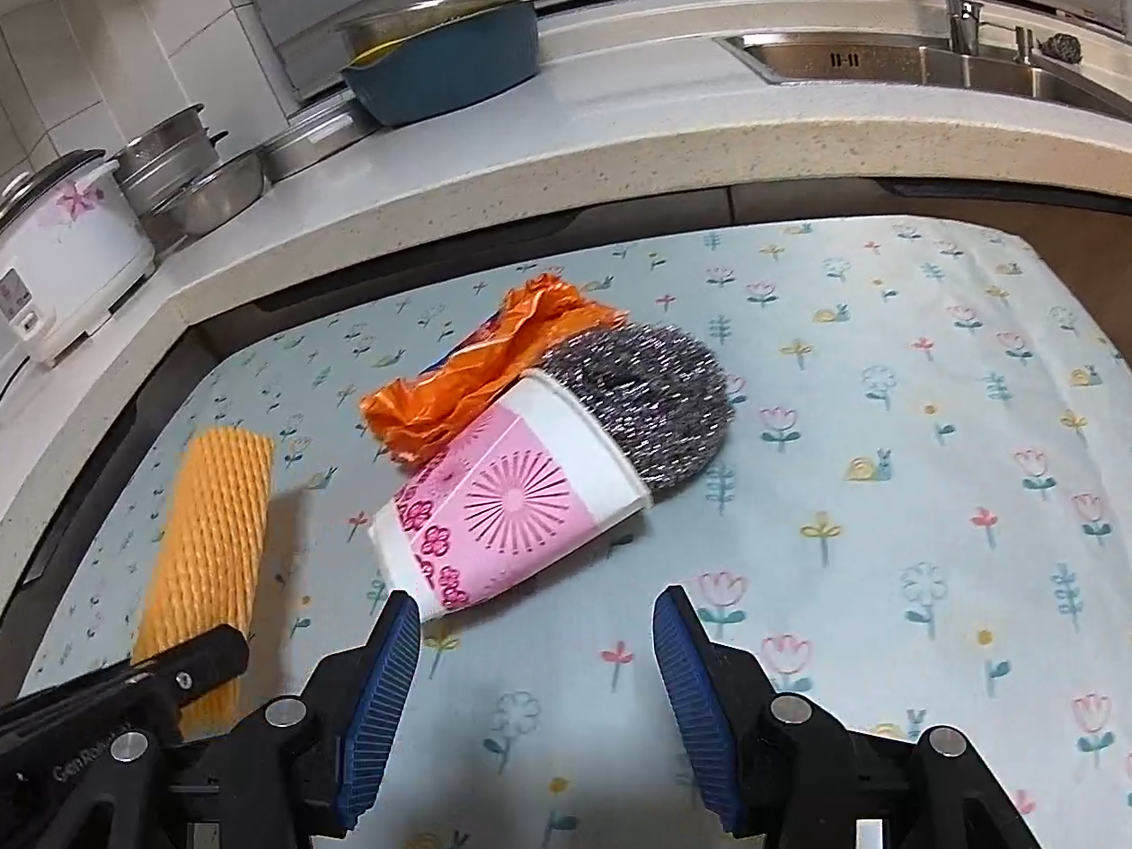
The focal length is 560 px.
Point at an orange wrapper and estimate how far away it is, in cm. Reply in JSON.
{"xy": [415, 420], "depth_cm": 22.5}
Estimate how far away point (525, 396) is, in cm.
19.6
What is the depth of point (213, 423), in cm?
37.8
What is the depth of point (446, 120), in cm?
53.7
